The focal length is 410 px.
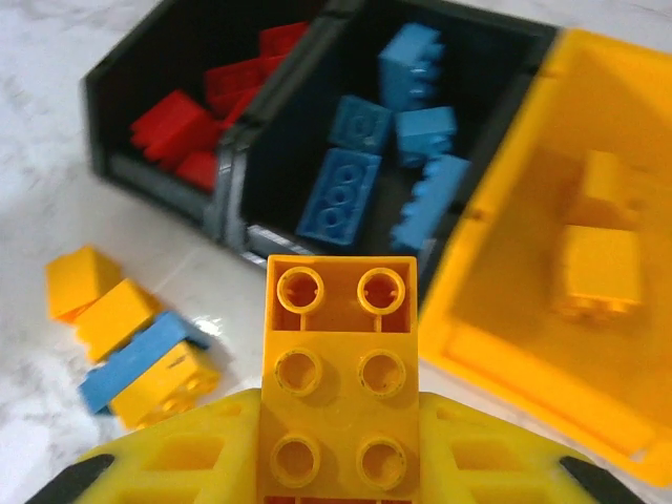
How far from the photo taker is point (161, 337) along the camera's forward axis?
226 mm

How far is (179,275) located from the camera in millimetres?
277

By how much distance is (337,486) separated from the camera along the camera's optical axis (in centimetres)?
7.7

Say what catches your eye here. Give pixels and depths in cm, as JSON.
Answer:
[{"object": "yellow lego", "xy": [338, 347], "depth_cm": 8.3}, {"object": "yellow bin", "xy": [505, 351], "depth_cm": 18.4}]

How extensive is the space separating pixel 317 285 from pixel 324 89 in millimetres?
192

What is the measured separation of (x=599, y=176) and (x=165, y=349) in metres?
0.255

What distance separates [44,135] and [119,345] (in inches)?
9.17

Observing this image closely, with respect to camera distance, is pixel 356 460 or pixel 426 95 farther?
pixel 426 95

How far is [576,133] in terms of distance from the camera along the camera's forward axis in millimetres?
242

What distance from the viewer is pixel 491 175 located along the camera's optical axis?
183mm

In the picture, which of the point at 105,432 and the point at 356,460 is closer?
the point at 356,460

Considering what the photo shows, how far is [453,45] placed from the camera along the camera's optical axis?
0.245 meters

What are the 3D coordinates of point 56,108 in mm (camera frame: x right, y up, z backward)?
(-248, 130, -363)

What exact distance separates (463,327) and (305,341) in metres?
0.125

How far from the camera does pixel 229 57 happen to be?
322 millimetres

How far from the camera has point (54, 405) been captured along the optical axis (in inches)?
9.91

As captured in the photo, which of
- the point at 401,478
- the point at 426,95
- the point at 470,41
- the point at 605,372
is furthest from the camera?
the point at 426,95

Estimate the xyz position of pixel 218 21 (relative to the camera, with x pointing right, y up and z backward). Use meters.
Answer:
(-0.086, 0.172, -0.301)
